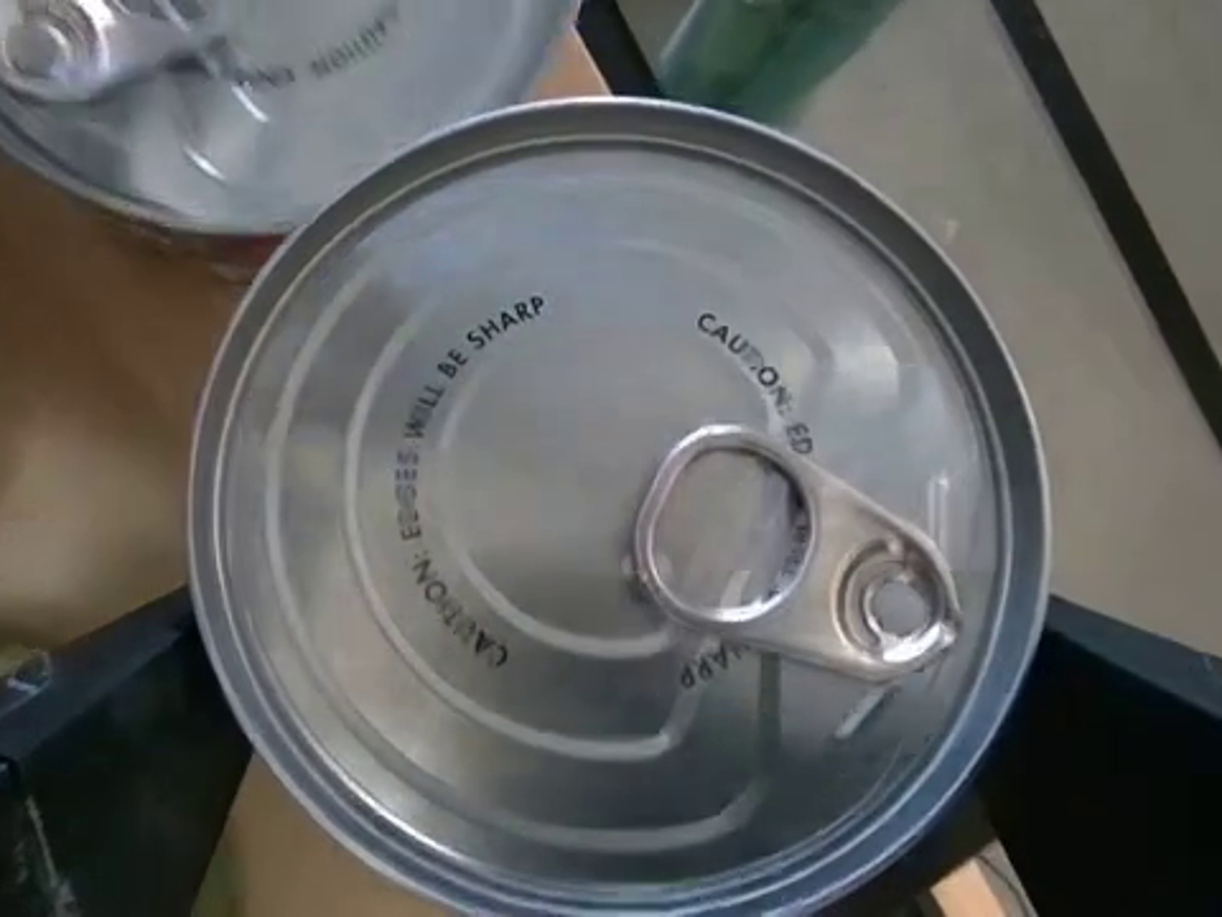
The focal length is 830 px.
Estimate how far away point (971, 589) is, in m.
0.081
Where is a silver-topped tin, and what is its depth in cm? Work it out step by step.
Pixel: (614, 513)
Endpoints: (192, 508), (1045, 508)
Size in the image = 1045 - 192 = 853 px
Real size: about 8.3 cm
Distance = focal length * real size / size in the image = 830 * 8.3 / 853 = 8.1 cm
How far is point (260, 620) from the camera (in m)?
0.079
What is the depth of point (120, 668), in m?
0.071
